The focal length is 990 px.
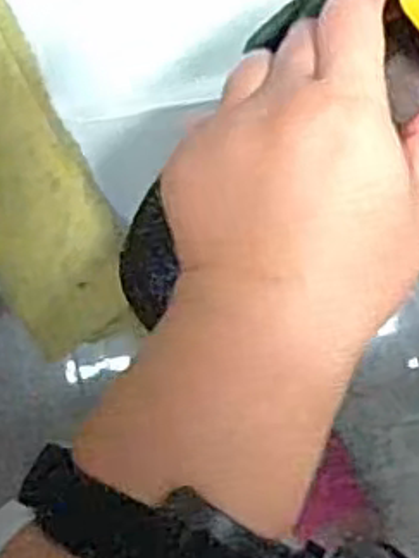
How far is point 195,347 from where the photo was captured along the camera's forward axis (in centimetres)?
29.3

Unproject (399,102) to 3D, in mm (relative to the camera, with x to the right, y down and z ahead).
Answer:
(86, -80, 449)

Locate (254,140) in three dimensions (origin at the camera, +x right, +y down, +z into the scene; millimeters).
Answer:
(14, -43, 307)

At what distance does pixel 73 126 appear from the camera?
0.476m

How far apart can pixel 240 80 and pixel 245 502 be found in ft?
0.471

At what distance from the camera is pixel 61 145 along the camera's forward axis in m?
0.472

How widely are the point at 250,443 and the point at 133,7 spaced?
388 millimetres

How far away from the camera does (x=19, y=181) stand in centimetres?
47.2

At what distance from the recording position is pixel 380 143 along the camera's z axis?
30.5cm

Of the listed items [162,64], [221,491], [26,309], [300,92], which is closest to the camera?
[221,491]

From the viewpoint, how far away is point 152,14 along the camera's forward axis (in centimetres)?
60.7

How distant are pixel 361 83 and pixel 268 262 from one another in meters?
0.063

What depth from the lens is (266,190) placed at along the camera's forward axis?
298 millimetres

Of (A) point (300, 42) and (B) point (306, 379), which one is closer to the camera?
(B) point (306, 379)

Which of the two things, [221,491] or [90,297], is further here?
[90,297]

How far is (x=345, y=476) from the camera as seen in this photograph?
1.255m

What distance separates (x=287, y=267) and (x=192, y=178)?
4.4 cm

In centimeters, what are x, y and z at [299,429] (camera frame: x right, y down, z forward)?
(2.6, 4.5, 29.2)

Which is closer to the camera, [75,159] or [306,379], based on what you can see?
[306,379]

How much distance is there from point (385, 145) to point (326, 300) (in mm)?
52

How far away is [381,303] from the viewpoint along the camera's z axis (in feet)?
1.021

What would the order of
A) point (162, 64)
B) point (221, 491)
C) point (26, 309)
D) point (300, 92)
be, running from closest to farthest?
point (221, 491) < point (300, 92) < point (26, 309) < point (162, 64)

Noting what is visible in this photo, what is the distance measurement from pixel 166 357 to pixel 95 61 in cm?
32.2
